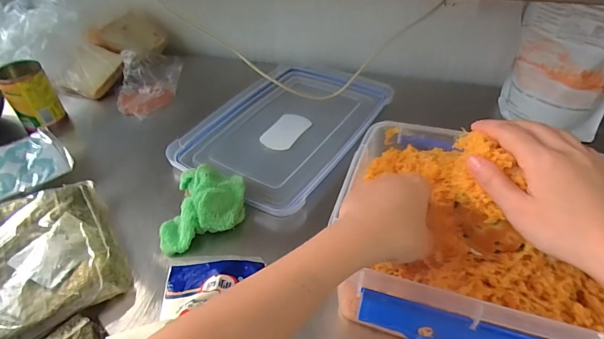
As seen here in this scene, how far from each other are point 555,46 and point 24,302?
2.531 feet

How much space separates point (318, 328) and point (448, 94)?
2.013 ft

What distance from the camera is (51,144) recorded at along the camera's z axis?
1.994ft

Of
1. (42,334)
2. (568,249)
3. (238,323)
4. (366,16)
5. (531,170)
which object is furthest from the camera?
(366,16)

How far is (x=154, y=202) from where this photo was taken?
1.858 feet

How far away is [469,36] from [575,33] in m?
0.233

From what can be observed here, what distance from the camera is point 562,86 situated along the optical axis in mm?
584

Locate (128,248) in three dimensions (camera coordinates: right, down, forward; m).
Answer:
(-0.221, 0.101, 0.490)

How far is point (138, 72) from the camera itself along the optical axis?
2.440 feet

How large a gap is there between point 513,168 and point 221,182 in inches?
13.86

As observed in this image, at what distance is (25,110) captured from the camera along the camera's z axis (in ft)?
2.241

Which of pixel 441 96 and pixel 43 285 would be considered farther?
pixel 441 96

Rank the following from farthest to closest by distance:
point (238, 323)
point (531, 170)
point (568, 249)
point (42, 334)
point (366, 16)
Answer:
point (366, 16), point (42, 334), point (531, 170), point (568, 249), point (238, 323)

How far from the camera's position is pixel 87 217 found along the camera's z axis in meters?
0.509

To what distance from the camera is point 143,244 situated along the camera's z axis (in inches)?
19.69

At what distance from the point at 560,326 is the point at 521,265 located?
60mm

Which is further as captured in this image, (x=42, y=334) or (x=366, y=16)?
(x=366, y=16)

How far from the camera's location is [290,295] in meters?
0.238

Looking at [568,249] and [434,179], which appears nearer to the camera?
[568,249]

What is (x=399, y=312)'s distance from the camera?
331 mm

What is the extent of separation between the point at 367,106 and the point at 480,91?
0.883ft

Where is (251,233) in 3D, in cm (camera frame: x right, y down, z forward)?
(-6.9, 8.8, 53.0)

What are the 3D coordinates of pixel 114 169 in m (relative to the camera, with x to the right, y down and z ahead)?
(-0.293, 0.000, 0.599)
